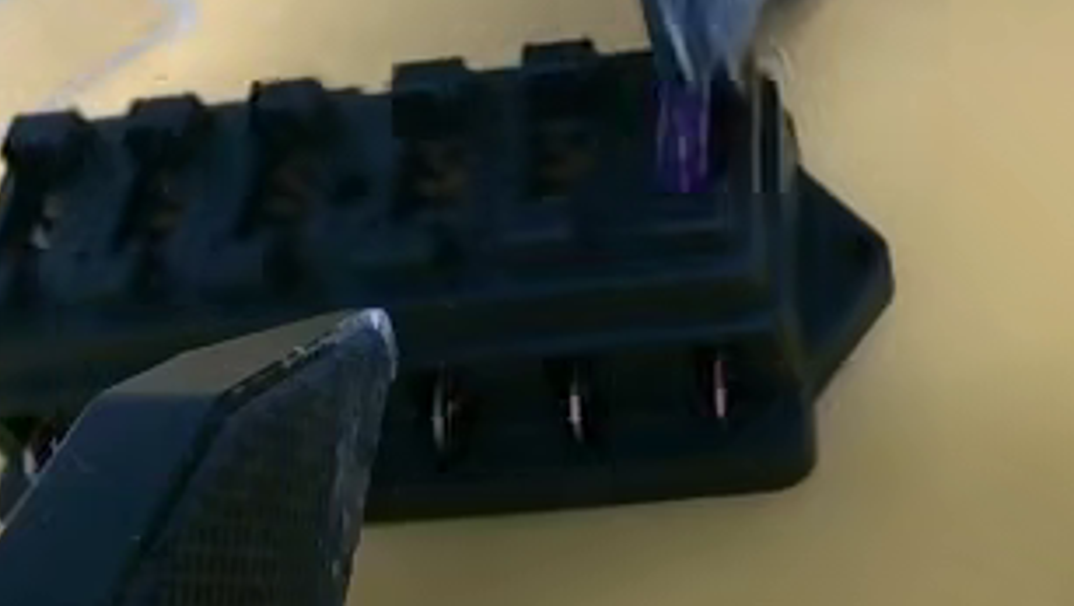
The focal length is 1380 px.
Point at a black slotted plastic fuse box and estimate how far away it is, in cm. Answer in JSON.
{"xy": [613, 338], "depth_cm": 14.1}
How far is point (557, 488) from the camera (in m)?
0.151
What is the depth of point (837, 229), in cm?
16.4
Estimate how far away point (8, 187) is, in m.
0.162
